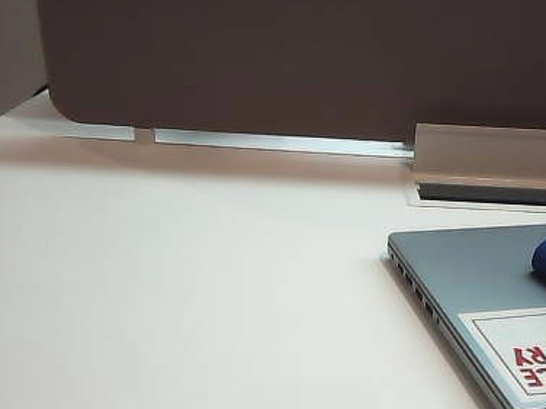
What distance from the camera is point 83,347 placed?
16.92 inches

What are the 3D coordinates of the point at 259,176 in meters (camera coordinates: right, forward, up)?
(-0.015, 0.766, 0.032)

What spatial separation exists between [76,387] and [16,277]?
165mm

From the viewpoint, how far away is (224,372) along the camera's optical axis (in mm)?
401

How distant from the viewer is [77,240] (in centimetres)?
59.1

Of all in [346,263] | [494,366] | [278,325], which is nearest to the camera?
[494,366]

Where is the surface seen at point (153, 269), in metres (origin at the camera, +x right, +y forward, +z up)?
(-0.095, 0.537, -0.052)

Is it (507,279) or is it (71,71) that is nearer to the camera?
(507,279)

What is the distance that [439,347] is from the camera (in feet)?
1.399

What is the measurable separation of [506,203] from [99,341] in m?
0.462

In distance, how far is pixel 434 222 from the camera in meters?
0.637

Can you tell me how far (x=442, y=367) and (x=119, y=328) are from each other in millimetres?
216

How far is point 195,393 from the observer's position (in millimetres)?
381

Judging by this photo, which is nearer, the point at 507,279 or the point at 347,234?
the point at 507,279

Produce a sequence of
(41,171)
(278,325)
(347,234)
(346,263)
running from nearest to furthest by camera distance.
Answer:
(278,325) < (346,263) < (347,234) < (41,171)

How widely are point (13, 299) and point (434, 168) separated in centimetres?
48.9

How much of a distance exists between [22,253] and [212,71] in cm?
34.7

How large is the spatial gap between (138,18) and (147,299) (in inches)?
16.76

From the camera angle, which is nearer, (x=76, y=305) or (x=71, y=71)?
(x=76, y=305)

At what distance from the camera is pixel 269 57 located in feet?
2.607

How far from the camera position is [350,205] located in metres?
0.682

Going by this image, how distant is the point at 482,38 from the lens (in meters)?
0.744

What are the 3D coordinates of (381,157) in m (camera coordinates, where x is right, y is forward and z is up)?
(0.139, 0.845, 0.061)
